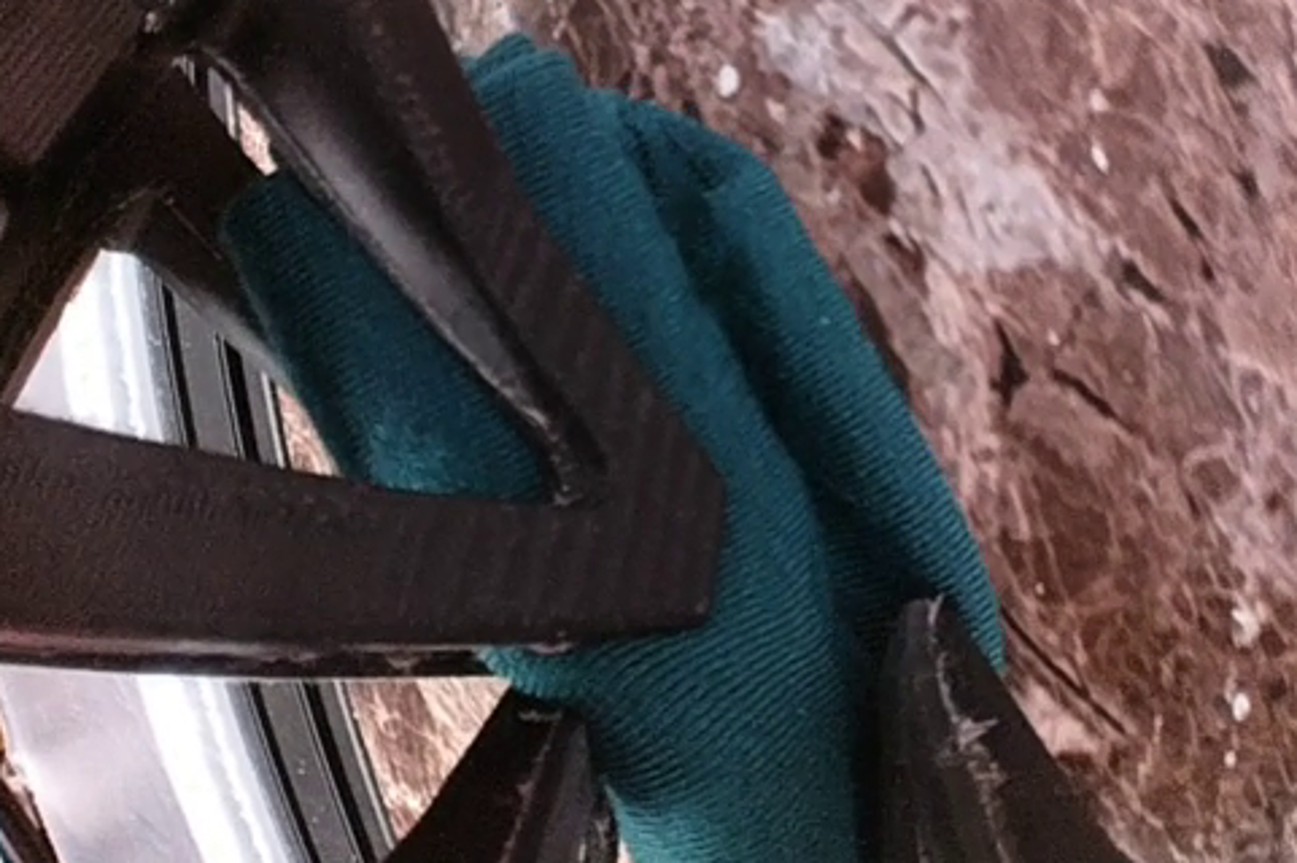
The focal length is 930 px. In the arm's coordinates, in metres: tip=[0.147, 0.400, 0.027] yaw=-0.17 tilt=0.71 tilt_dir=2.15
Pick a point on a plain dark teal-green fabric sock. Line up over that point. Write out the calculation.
Plain dark teal-green fabric sock: at (734, 724)
Going straight down, the gripper lands at: (759, 658)
Error right in the picture ~ 0.003 m
Error up in the picture ~ -0.001 m
Picture right, in the arm's axes = (cos(yaw), sin(yaw)) = (cos(-0.17), sin(-0.17)) = (0.986, -0.169)
Picture up, in the arm's axes = (-sin(yaw), cos(yaw)) = (0.169, 0.986)
Move = error right * picture right + error up * picture up = 0.003 * (0.986, -0.169) + (-0.001) * (0.169, 0.986) = (0.003, -0.001) m
New position = tip + move = (0.147, 0.400) + (0.003, -0.001) = (0.150, 0.399) m
Distance to move = sqrt(0.003**2 + (-0.001)**2) = 0.003 m
Lined up already (within 0.02 m)? 0.003 < 0.02, so yes
